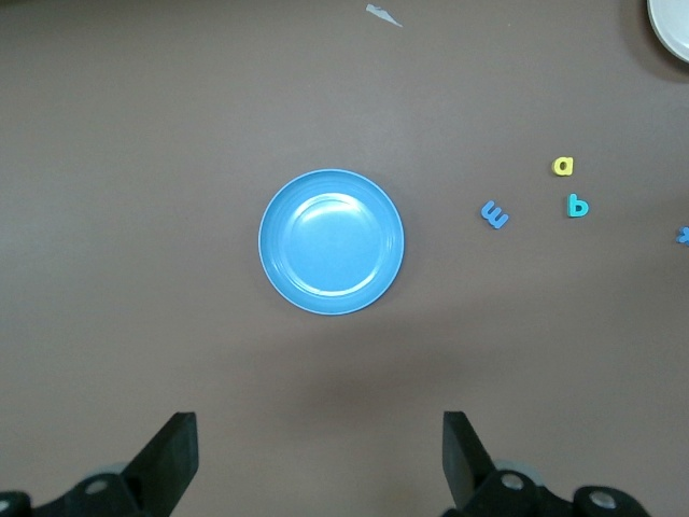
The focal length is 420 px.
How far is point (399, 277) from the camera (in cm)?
59.2
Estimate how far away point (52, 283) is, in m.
0.607
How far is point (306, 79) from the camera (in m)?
0.572
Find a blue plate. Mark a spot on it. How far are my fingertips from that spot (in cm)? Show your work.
Where the fingertips would meet: pixel (321, 421), depth ≈ 16.4 cm
Blue plate: pixel (331, 234), depth ≈ 58.3 cm
Ahead = object depth - fingertip depth = 58.3 - 16.4 = 41.9 cm
Right of the fingertips ≈ -1.3 cm
Down from the fingertips ≈ -10.2 cm
Total distance = sqrt(ahead^2 + right^2 + down^2) = sqrt(41.9^2 + (-1.3)^2 + (-10.2)^2) = 43.1 cm
